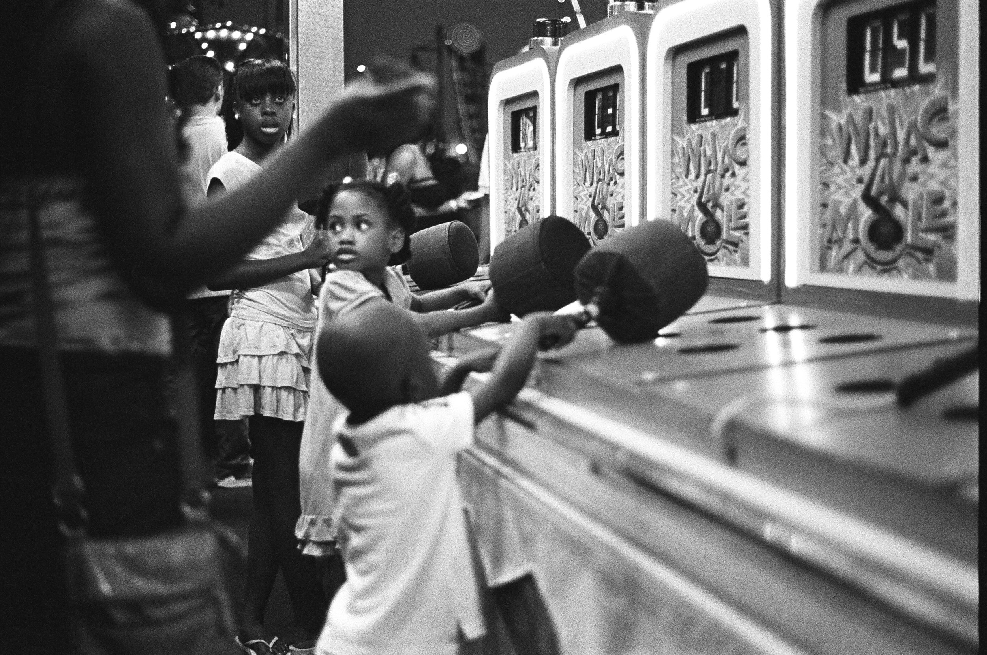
Need the arcade machine panel at [601, 123]'s length. (Unit: m) Digits only.
=> 0.61
How far does the black legging lie from the point of view of this shot in m? Digits only.
=> 4.10
If I drew a straight line from the arcade machine panel at [601, 123] to the black legging at [279, 527], how long would it be in m? Digits only.
=> 1.31
